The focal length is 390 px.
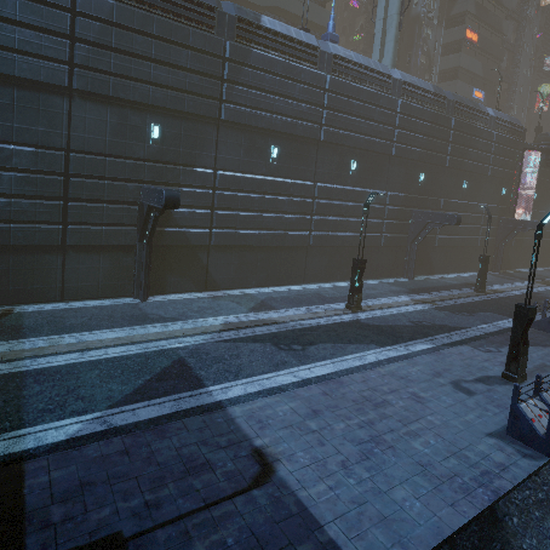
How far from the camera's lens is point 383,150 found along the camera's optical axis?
77.0 ft

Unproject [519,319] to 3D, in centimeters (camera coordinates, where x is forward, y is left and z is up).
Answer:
(1187, -774, -136)

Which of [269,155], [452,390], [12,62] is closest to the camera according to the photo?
[452,390]

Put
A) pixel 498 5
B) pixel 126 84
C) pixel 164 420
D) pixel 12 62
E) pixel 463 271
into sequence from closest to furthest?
pixel 164 420
pixel 12 62
pixel 126 84
pixel 463 271
pixel 498 5

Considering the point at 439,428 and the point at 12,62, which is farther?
the point at 12,62

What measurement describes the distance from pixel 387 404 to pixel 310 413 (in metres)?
2.19

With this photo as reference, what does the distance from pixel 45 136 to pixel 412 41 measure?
125 feet

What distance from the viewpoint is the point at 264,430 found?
30.0 feet

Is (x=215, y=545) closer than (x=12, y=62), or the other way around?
(x=215, y=545)

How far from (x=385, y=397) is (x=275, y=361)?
3531 mm

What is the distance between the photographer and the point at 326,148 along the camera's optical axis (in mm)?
21425

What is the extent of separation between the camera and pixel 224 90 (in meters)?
17.5

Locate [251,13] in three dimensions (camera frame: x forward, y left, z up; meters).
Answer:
(18.01, 1.15, 12.97)

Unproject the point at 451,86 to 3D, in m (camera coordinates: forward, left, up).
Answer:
(40.52, -20.15, 21.52)

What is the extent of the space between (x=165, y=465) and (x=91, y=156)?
1237 centimetres

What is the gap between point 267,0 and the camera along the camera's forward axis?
94.6 ft

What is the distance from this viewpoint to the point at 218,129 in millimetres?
18030

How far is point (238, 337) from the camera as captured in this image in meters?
14.3

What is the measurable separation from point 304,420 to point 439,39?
157ft

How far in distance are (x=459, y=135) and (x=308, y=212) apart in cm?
1497

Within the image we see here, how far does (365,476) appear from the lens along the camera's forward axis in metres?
7.90

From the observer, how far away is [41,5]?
532 inches

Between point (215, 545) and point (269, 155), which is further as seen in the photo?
point (269, 155)
